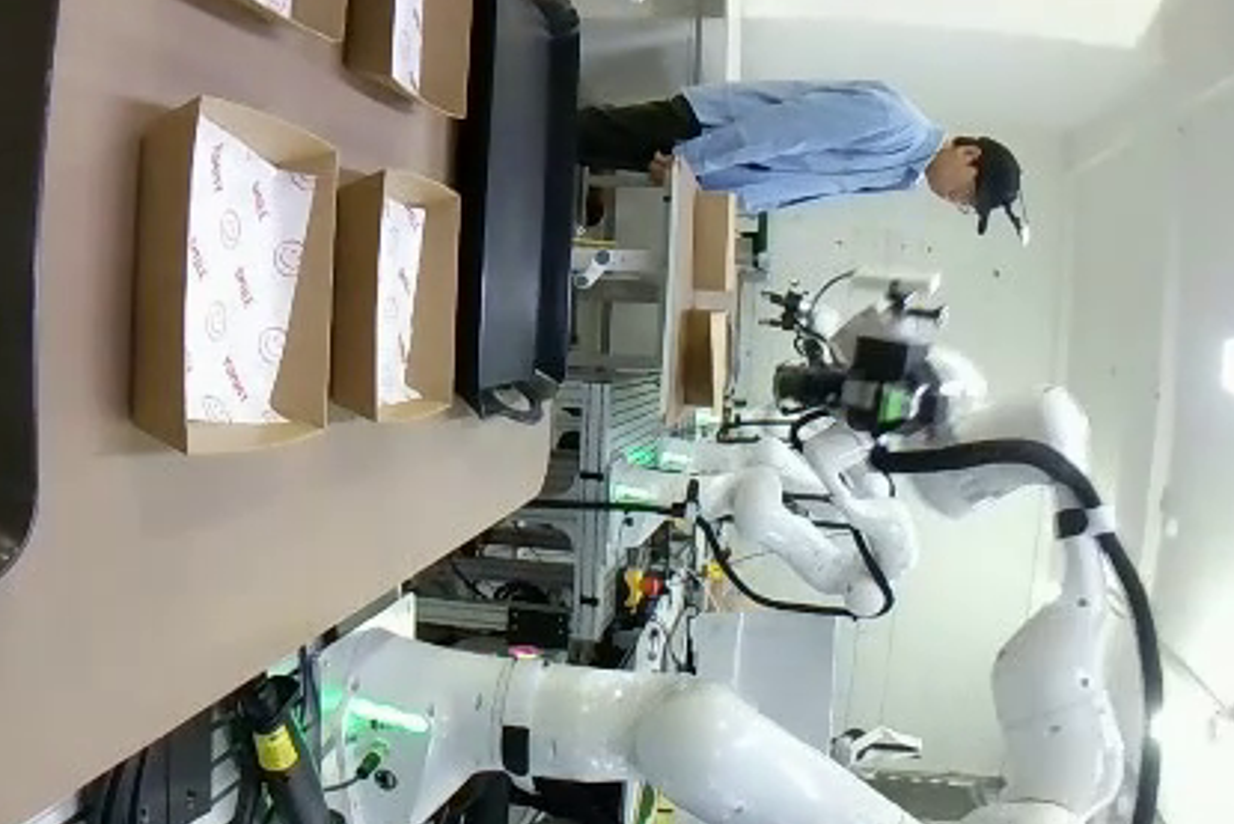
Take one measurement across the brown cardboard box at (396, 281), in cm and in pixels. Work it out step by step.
True size ≈ 15.6 cm
Endpoints: (391, 421), (400, 171)
Size in pixels = √((400 - 391)² + (421 - 171)²) = 250 px
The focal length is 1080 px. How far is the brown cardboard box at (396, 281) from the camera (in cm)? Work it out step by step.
Depth = focal length × true size / size in pixels = 1080 × 15.6 / 250 = 67.4 cm
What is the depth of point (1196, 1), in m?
3.35
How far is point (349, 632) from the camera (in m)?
1.00
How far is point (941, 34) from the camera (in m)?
4.02
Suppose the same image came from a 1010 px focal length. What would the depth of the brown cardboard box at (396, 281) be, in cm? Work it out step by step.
Depth = focal length × true size / size in pixels = 1010 × 15.6 / 250 = 63.0 cm
